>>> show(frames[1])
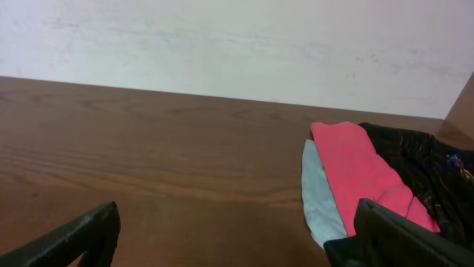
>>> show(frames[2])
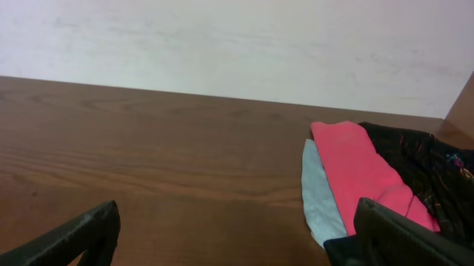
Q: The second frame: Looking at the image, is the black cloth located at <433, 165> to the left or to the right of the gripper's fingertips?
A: right
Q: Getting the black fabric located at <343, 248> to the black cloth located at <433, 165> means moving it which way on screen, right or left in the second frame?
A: right
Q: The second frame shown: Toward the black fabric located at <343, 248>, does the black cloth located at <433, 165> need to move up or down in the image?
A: down
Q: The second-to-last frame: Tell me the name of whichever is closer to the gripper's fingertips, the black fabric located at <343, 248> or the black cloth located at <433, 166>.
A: the black fabric
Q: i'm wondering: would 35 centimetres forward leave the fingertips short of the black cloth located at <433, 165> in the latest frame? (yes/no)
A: no
